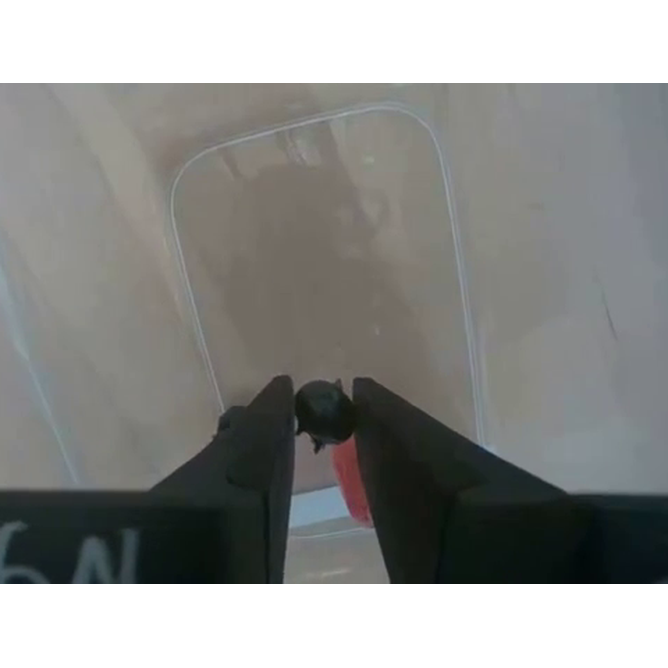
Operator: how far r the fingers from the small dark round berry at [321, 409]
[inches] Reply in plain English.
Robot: roughly 0.3 inches
